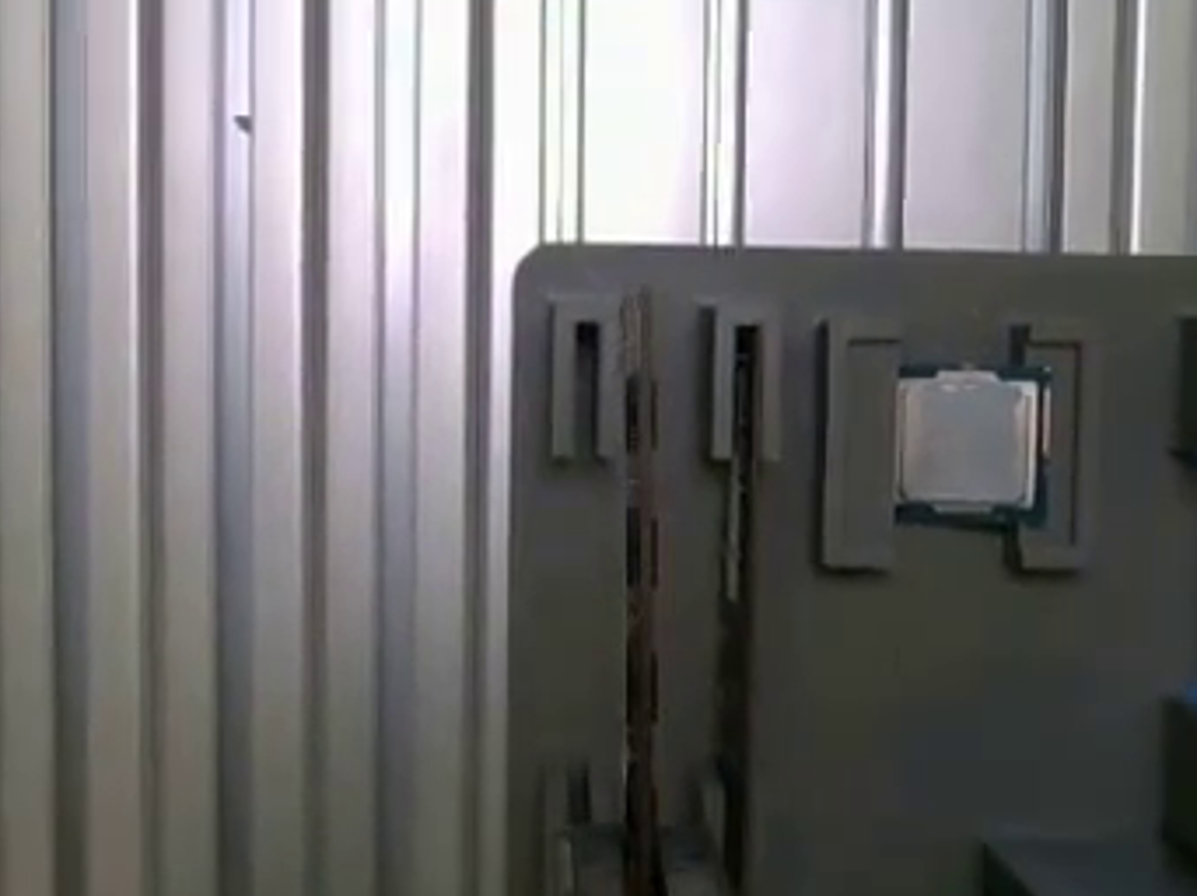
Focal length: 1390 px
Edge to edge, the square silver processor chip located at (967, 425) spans 3.3 cm.
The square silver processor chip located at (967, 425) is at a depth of 32.1 cm.
